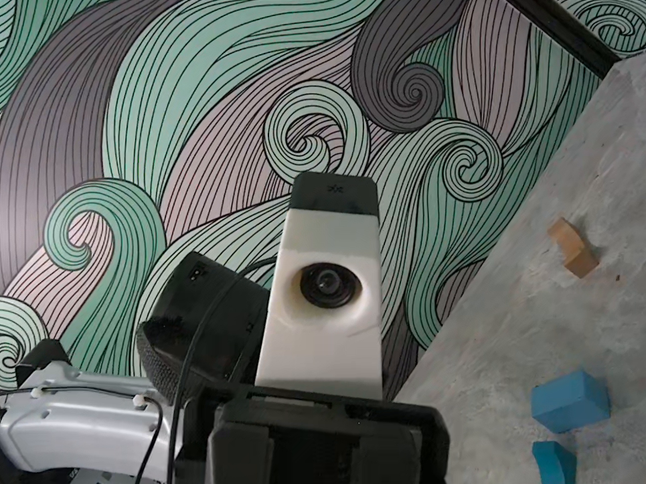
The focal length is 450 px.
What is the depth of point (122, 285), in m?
0.710
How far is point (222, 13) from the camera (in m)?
0.693
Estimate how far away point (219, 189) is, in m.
0.714
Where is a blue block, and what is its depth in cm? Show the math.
Location: (570, 402)
Opposite edges: (532, 413), (605, 390)
Size in the image = sqrt((605 - 532)^2 + (413 - 390)^2) = 77 px
True size ≈ 6.1 cm
Depth = focal length * true size / size in the image = 450 * 6.1 / 77 = 35.6 cm
